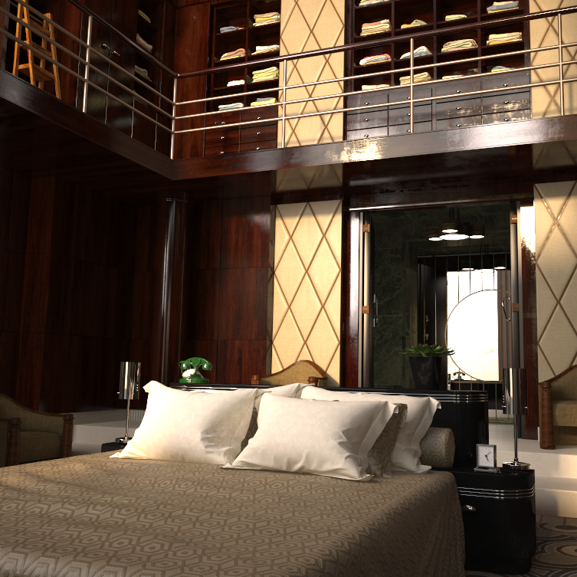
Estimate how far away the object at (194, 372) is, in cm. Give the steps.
Edges: (179, 366), (212, 366)
True size ≈ 16.6 cm
Size in pixels = 212 − 179 = 33 px
Focal length ≈ 680 px
Distance from the camera = focal length × true size / size in pixels = 680 × 16.6 / 33 = 342.1 cm
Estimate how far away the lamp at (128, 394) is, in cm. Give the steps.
Edges: (130, 361), (125, 443)
True size ≈ 40.1 cm
Size in pixels = √((130 − 125)² + (443 − 361)²) = 82 px
Distance from the camera = focal length × true size / size in pixels = 680 × 40.1 / 82 = 332.5 cm
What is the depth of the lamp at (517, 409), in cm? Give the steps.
Edges: (516, 368), (516, 470)
True size ≈ 40.2 cm
Size in pixels = 470 − 368 = 102 px
Distance from the camera = focal length × true size / size in pixels = 680 × 40.2 / 102 = 268.0 cm
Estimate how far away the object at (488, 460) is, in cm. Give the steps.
Edges: (487, 444), (487, 472)
True size ≈ 10.7 cm
Size in pixels = 472 − 444 = 28 px
Distance from the camera = focal length × true size / size in pixels = 680 × 10.7 / 28 = 259.9 cm
